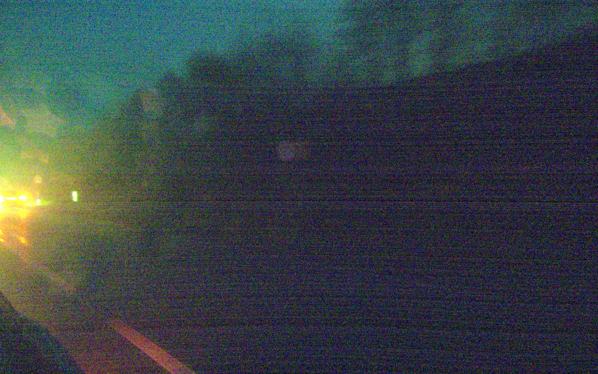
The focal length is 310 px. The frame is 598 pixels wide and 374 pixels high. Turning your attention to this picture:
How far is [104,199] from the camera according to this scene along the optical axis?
28.5m

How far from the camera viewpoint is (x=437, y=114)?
11746 mm

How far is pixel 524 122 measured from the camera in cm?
1000

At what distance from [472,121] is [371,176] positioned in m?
4.52

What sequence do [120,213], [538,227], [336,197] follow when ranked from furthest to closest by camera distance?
[120,213], [336,197], [538,227]

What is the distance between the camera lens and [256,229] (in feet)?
38.6

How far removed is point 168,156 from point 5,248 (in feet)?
43.4

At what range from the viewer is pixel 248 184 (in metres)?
16.4

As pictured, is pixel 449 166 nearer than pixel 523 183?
No

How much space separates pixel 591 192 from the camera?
7.04 metres

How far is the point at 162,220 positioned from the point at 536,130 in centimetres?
1694

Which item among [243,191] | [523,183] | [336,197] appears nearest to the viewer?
[523,183]

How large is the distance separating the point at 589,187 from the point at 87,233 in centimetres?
1517

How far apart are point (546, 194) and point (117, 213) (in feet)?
74.9

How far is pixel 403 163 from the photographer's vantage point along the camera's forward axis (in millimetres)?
11237

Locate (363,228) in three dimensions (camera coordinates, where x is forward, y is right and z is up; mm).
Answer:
(9282, 2052, -1248)

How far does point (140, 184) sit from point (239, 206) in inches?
638

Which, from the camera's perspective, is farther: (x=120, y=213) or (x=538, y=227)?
(x=120, y=213)

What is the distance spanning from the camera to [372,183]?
11.2 metres

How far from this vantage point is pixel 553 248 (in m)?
6.34

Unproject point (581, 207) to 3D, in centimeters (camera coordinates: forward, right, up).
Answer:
(686, 635, -47)

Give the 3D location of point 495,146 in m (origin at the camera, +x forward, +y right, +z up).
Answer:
(9.45, 6.11, 1.17)

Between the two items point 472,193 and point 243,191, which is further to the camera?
point 243,191
